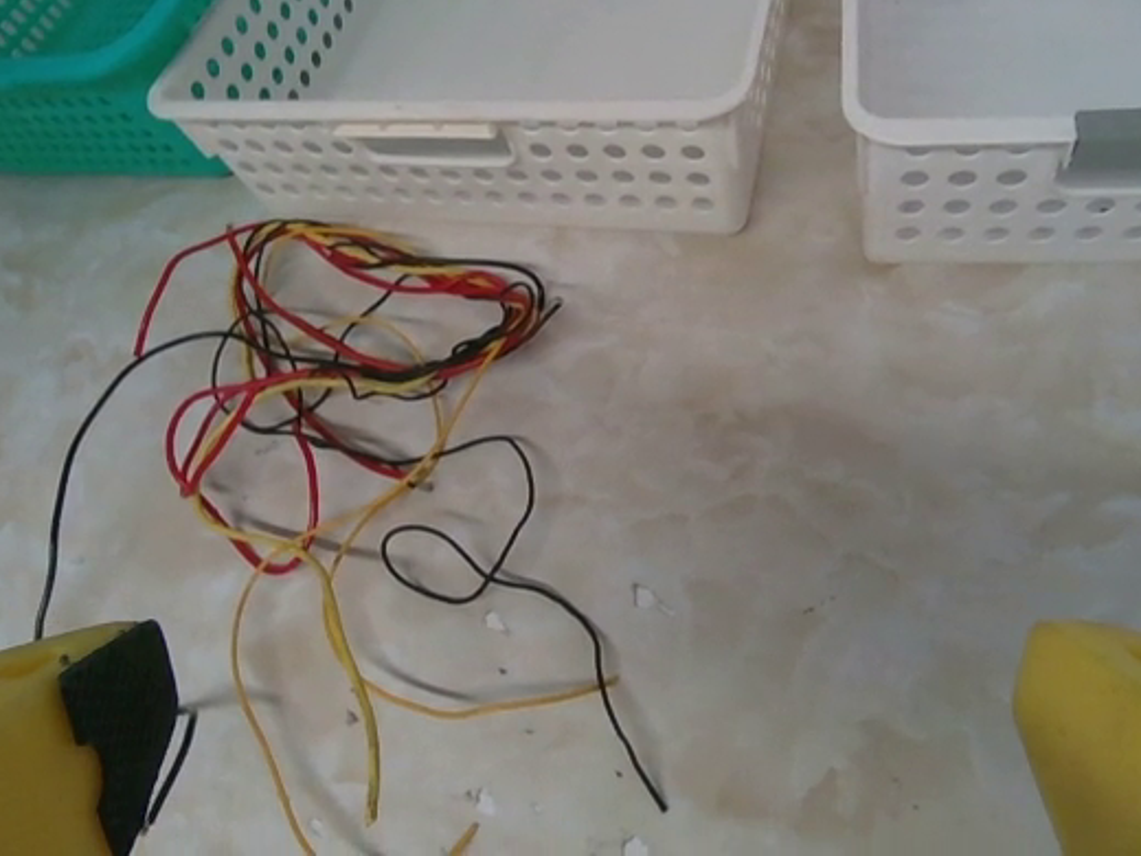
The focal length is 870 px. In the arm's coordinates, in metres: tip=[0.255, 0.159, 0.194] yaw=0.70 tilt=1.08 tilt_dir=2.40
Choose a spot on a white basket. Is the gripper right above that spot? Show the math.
White basket: pixel (507, 9)
Spot straight below the gripper: (746, 832)
Gap right in the picture ≈ -0.085 m
Gap up in the picture ≈ 0.391 m
Picture right, in the arm's axes = (cos(yaw), sin(yaw)) = (cos(0.70), sin(0.70)) = (0.765, 0.644)
Picture up, in the arm's axes = (-sin(yaw), cos(yaw)) = (-0.644, 0.765)
Move = gap right × picture right + gap up × picture up = -0.085 × (0.765, 0.644) + 0.391 × (-0.644, 0.765) = (-0.317, 0.244) m
Target = tip + move = (0.255, 0.159) + (-0.317, 0.244) = (-0.062, 0.403) m
Length of the move = √((-0.317)² + 0.244²) = 0.400 m
Lined up (within 0.02 m)? 0.400 ≥ 0.02, so no
